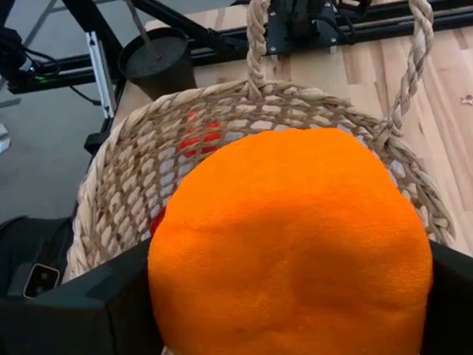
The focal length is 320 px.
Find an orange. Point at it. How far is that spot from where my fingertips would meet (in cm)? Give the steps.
Where the fingertips would meet: at (287, 234), depth ≈ 10.9 cm
Orange: at (290, 252), depth ≈ 7.1 cm
Ahead = object depth - fingertip depth = 7.1 - 10.9 = -3.8 cm
Right of the fingertips ≈ -0.3 cm
Down from the fingertips ≈ -0.2 cm
Total distance = √(ahead² + right² + down²) = √((-3.8)² + (-0.3)² + (-0.2)²) = 3.8 cm
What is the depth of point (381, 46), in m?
0.55
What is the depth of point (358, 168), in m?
0.08
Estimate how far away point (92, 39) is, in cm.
57.1
